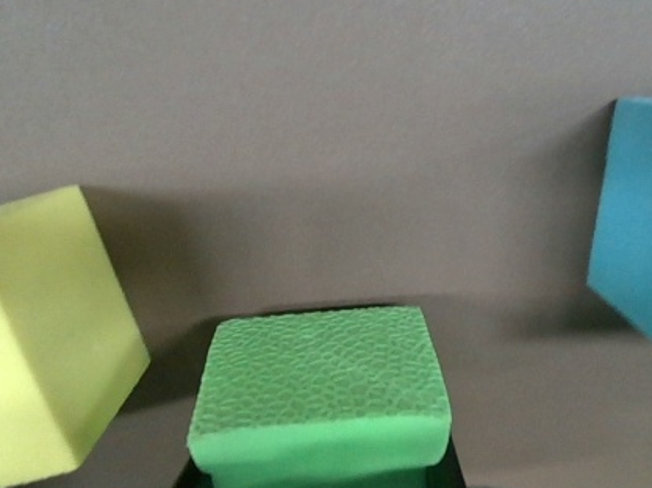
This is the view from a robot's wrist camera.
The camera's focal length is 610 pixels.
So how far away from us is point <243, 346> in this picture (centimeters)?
16.6 cm
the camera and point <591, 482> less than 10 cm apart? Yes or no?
no
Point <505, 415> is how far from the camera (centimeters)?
21.0 cm
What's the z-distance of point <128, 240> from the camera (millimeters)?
197 mm
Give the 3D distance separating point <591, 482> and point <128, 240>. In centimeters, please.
18.5 cm
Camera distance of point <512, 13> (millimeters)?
175 mm
